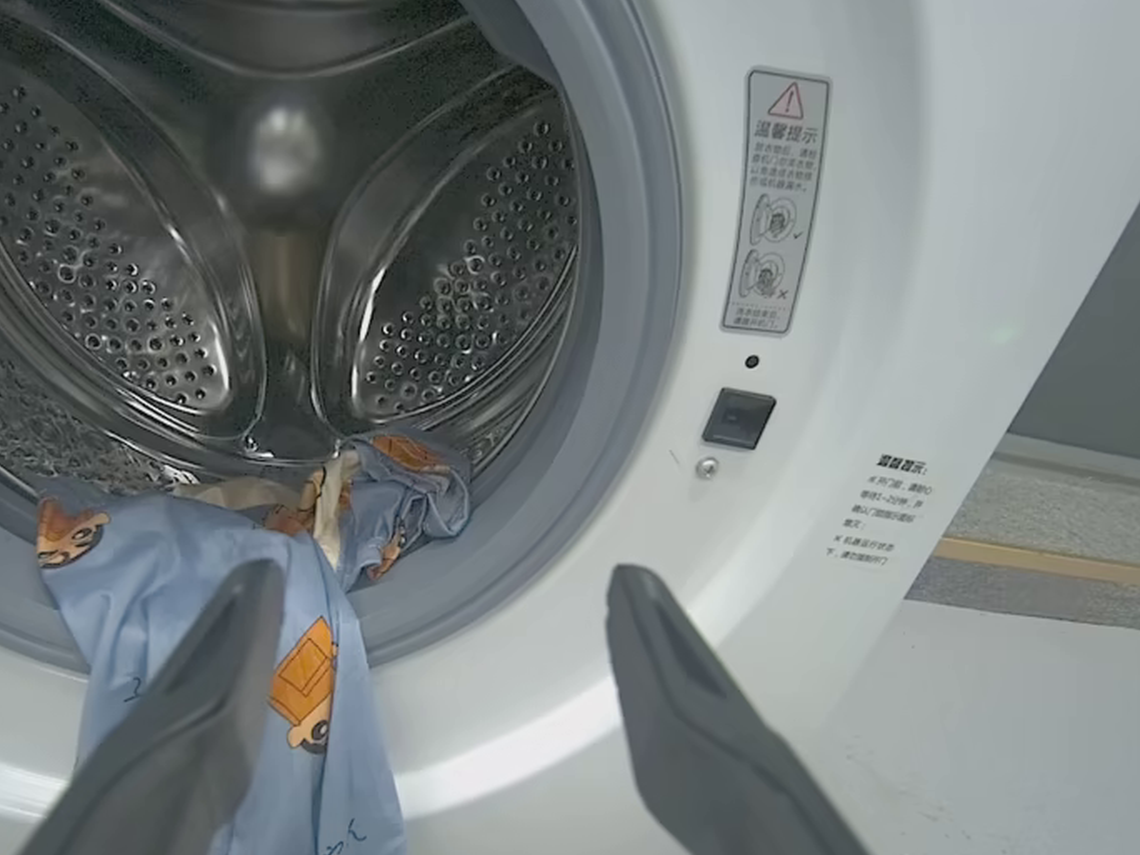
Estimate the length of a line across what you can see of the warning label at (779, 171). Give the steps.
Actual size ≈ 8.5 cm
Opposite edges: (762, 332), (790, 74)
Apparent size = √((790 − 762)² + (332 − 74)²) = 260 px
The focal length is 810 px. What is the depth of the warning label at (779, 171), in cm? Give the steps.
Distance from the camera = focal length × actual size ÷ apparent size = 810 × 8.5 ÷ 260 = 26.5 cm
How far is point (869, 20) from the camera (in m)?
0.237
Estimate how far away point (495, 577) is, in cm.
34.4
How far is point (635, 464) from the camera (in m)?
0.325
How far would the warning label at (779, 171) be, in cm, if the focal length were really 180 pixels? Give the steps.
Distance from the camera = focal length × actual size ÷ apparent size = 180 × 8.5 ÷ 260 = 5.9 cm
